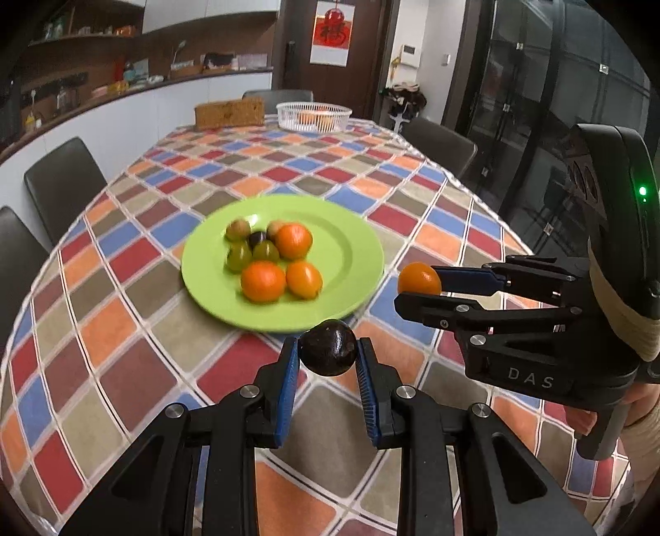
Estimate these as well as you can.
The distance between the lens and the spot at pixel (419, 223) is 37.4 cm.
Of the spot at pixel (216, 85) and the spot at pixel (398, 244), the one in front from the camera's view is the spot at pixel (398, 244).
From the spot at pixel (335, 440) to the spot at pixel (247, 182) it is 41.0 cm.
A straight line from the spot at pixel (398, 244) to the spot at pixel (216, 85) would be 186.7 cm long.
